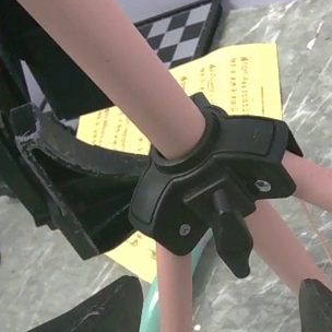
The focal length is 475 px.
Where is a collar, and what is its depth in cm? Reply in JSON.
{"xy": [212, 180], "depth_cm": 15.2}
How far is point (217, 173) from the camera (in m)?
0.152
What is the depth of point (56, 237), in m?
0.609
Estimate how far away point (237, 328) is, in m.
0.418
